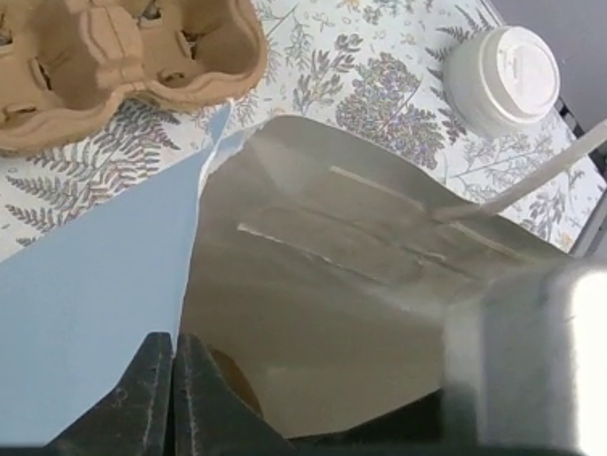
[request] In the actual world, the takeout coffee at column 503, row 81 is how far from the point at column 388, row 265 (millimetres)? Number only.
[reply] 432
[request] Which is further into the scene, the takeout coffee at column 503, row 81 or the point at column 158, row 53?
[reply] takeout coffee at column 503, row 81
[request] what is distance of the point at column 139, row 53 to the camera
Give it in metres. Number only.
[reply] 0.400
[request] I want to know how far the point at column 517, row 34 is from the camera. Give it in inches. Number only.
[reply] 25.0
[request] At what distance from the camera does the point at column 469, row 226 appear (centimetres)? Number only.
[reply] 21.2
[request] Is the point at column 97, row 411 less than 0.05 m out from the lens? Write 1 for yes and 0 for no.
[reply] 0
